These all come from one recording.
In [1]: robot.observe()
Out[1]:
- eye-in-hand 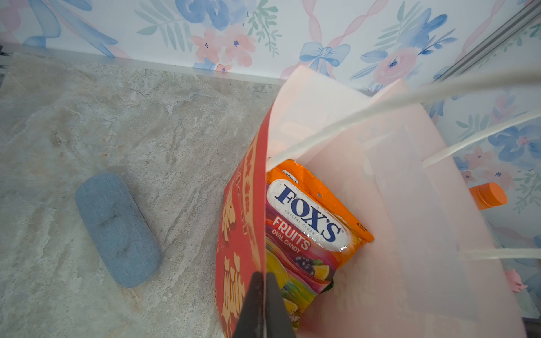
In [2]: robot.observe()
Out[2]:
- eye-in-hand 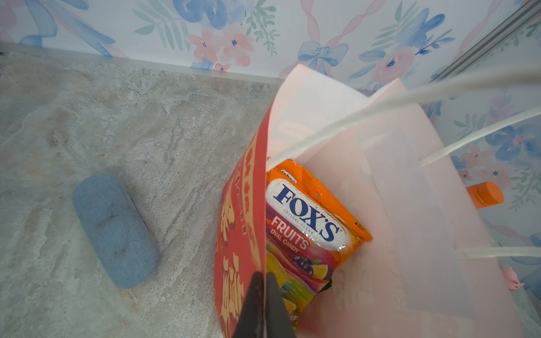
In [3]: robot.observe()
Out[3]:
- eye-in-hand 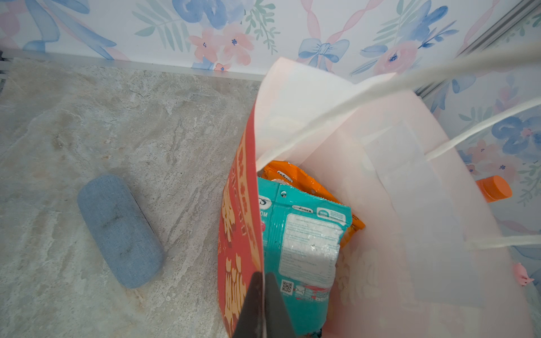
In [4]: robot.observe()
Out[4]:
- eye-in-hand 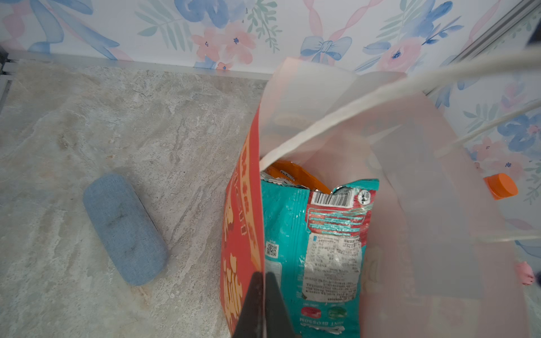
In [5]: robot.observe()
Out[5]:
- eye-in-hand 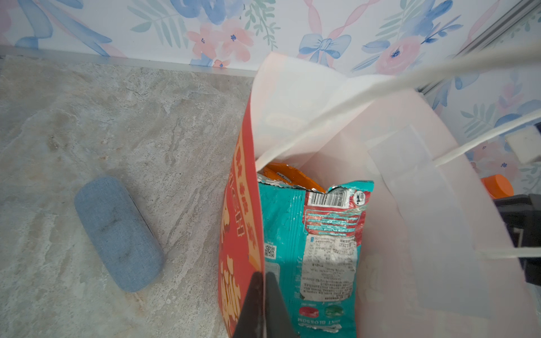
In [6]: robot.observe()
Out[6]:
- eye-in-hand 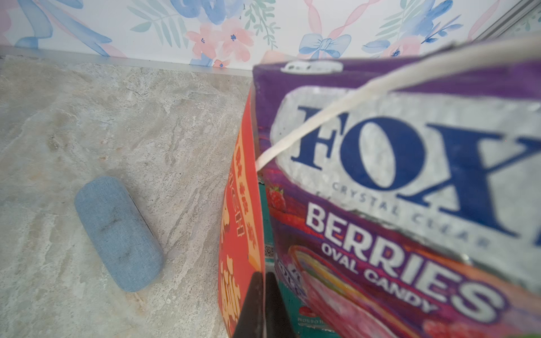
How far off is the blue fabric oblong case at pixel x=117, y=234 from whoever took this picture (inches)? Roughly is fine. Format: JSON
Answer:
{"answer_in": 10}
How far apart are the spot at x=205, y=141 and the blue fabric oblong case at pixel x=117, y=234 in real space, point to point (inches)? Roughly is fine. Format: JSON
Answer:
{"answer_in": 8}
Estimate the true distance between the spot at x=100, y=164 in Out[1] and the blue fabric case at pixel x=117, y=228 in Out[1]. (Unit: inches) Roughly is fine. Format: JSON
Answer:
{"answer_in": 5}
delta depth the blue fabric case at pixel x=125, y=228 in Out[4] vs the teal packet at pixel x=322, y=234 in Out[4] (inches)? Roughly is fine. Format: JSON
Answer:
{"answer_in": 4}
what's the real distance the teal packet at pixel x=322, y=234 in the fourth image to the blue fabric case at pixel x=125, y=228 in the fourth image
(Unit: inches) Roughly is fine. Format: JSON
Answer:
{"answer_in": 10}
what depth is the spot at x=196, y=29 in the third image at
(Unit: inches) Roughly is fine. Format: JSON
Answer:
{"answer_in": 16}
